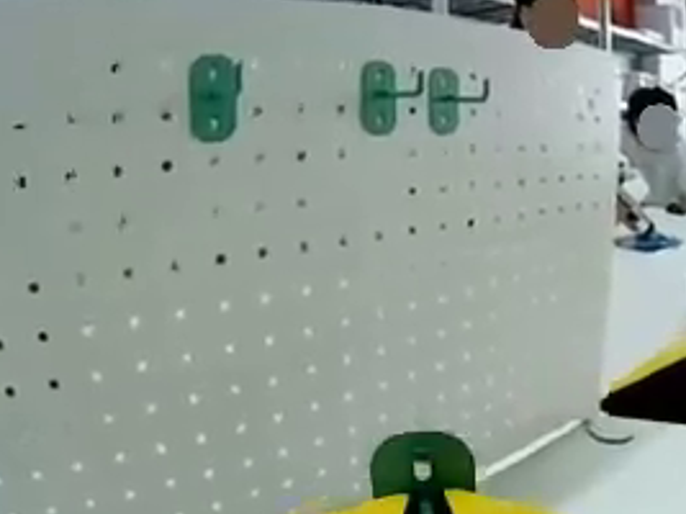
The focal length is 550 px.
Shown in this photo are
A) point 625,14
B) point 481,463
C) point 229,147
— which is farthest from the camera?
point 625,14

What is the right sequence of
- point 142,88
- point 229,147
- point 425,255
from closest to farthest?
point 142,88, point 229,147, point 425,255

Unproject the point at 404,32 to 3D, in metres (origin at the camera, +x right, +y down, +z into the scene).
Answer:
(0.036, -0.141, 0.319)

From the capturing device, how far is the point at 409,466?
12.1 centimetres

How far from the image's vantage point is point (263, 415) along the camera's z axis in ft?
1.055

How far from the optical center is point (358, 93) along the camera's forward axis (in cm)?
31.2

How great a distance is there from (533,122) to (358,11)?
0.170 meters

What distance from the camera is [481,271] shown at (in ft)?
1.283

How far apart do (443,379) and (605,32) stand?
11.704 ft

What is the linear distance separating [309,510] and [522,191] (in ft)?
0.932

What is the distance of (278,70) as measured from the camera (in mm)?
285

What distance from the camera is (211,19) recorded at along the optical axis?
260mm

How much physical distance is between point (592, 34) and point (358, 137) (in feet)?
12.285

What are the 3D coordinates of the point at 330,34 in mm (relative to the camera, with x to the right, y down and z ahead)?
(-10, -128, 295)

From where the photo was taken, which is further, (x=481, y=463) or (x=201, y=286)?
(x=481, y=463)

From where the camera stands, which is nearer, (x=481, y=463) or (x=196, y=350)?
(x=196, y=350)

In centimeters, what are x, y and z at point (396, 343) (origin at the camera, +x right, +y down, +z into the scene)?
(3.6, 5.8, 36.3)

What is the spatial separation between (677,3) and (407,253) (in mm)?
5180

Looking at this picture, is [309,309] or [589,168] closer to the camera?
[309,309]

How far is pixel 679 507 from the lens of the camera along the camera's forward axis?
0.351 metres

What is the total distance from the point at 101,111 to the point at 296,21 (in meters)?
0.118

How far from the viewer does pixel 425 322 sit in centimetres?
37.2

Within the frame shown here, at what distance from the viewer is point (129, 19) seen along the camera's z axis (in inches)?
9.41
